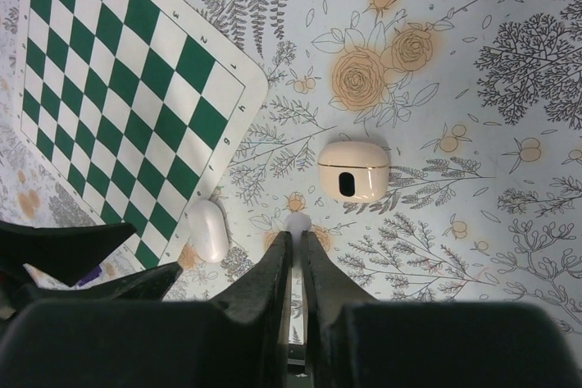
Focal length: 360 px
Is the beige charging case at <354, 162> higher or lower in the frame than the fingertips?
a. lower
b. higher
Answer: b.
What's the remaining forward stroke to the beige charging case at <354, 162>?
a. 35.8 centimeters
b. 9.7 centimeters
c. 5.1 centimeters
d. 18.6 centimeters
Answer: b.
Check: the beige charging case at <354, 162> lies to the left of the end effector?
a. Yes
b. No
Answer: b.
